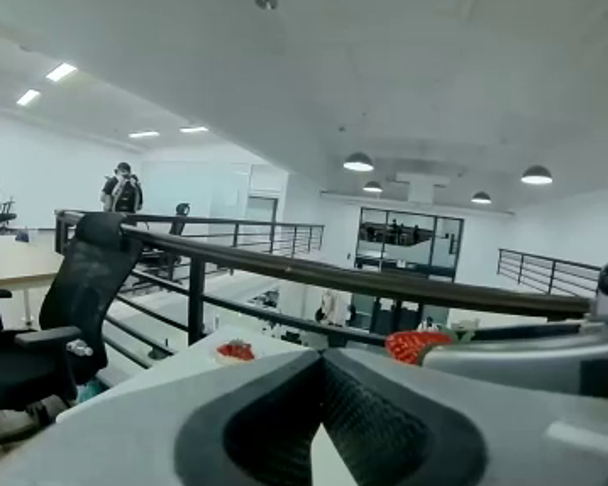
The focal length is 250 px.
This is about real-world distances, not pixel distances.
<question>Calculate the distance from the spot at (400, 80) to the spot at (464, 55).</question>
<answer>~1.018 meters</answer>
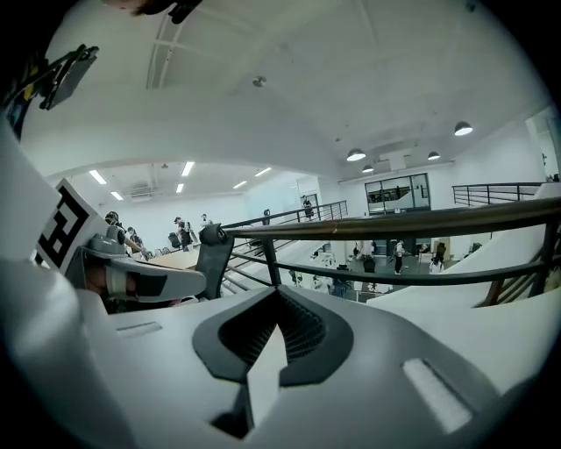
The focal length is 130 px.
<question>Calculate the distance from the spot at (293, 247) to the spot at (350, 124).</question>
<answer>~3.896 meters</answer>
